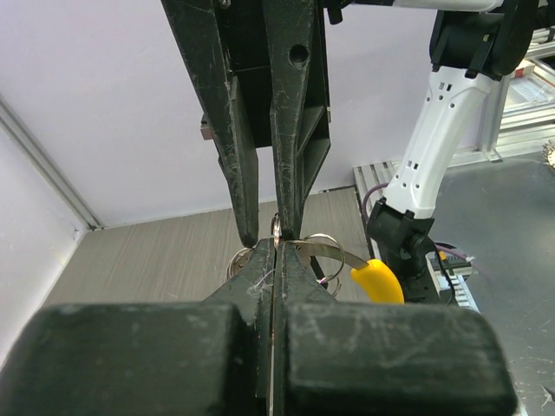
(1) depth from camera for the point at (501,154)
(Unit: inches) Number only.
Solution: 29
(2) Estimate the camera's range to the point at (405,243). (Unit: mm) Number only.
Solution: 480
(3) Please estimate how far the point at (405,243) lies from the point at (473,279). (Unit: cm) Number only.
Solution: 16
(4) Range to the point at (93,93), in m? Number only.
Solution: 0.70
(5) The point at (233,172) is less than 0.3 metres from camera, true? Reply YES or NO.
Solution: YES
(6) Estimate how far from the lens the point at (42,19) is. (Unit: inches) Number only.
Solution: 24
